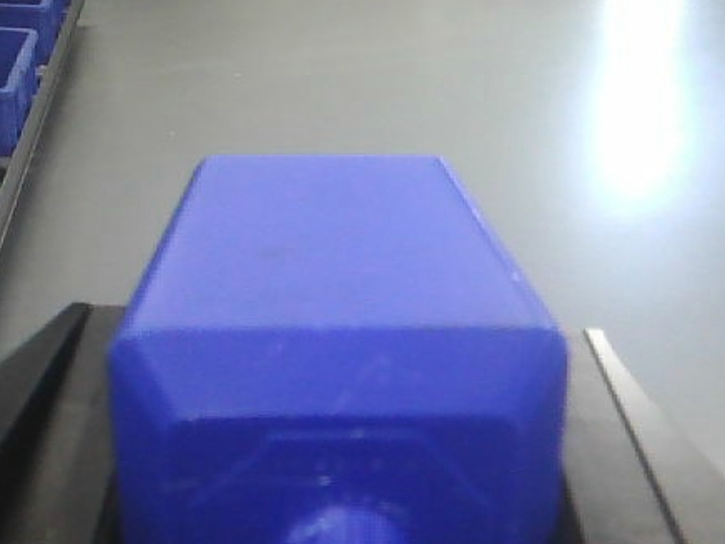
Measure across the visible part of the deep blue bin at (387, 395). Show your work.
True size ≈ 4.4 cm
Edges: (112, 395), (564, 395)
Apparent size = 564 - 112 = 452 px
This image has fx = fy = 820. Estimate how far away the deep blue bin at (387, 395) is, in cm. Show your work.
Depth = focal length · true size / apparent size = 820 · 4.4 / 452 = 8.0 cm
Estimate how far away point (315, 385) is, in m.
0.077
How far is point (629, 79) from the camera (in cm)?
238.3
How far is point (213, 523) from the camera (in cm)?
7.8
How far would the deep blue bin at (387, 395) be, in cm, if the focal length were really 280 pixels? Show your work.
Depth = focal length · true size / apparent size = 280 · 4.4 / 452 = 2.7 cm
